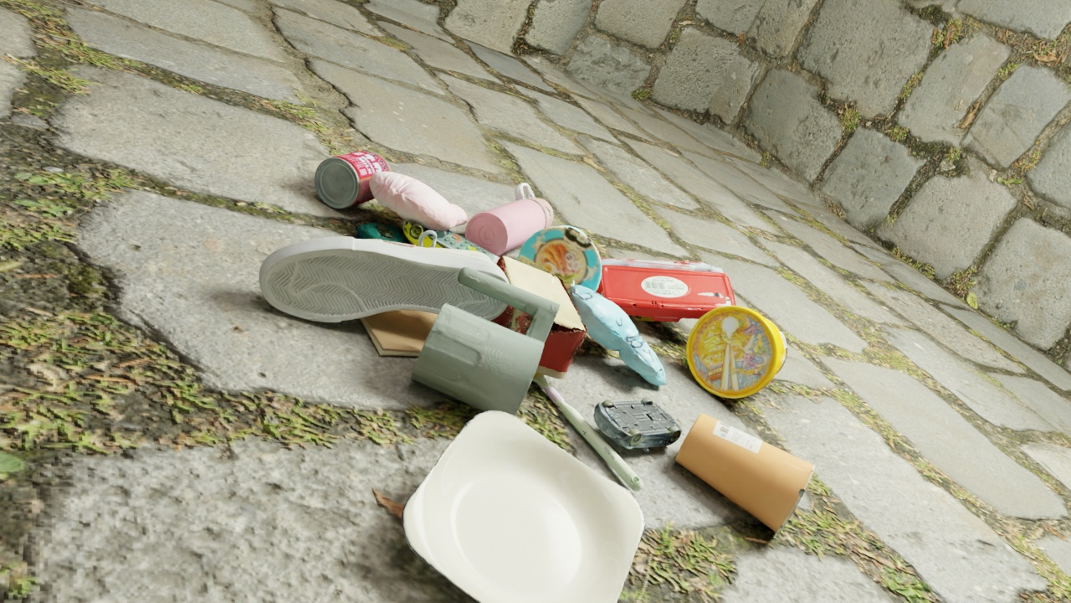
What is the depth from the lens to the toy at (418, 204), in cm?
99.9
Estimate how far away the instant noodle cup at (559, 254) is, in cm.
104.6
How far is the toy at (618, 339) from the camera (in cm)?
93.0
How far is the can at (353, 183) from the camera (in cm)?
101.0
